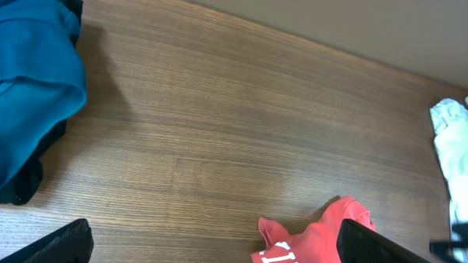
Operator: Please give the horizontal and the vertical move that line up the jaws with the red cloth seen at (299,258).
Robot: Right: 10.7 centimeters and down: 20.7 centimeters
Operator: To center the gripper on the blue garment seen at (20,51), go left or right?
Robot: Left
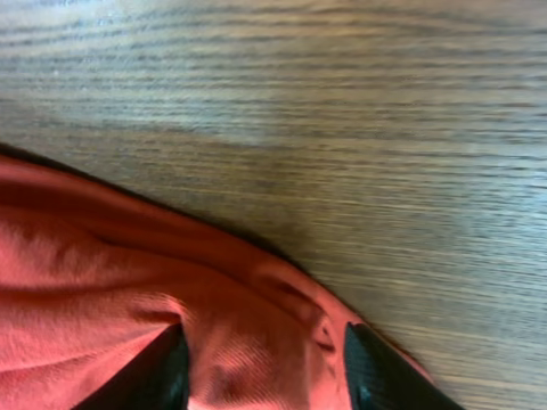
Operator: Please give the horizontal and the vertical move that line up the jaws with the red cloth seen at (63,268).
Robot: Left: 6.3 centimeters and up: 0.9 centimeters
